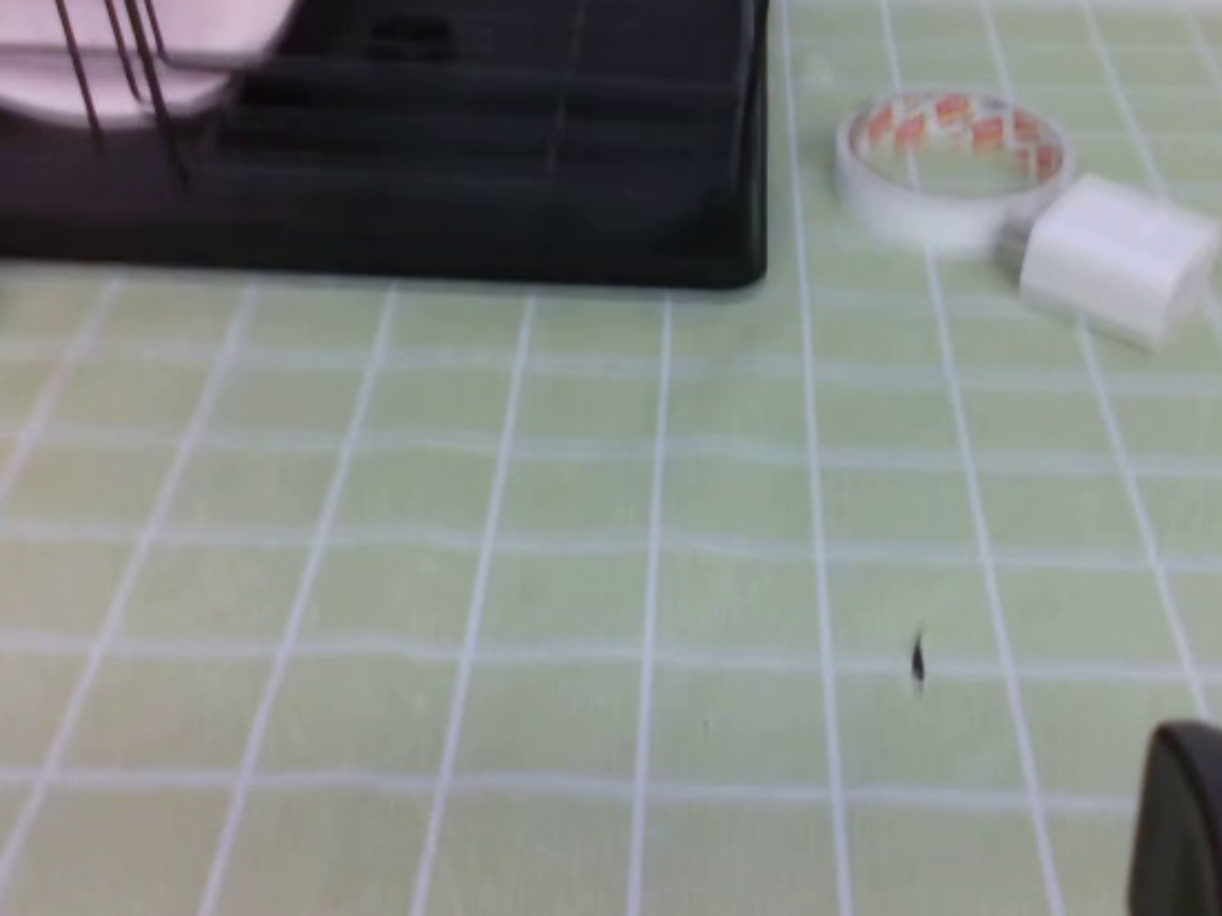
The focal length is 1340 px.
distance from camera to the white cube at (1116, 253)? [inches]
About 17.7 in.
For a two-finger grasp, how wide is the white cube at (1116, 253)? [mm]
About 64 mm.
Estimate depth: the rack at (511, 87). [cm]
About 51.3 cm.
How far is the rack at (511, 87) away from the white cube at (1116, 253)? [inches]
About 9.1 in.
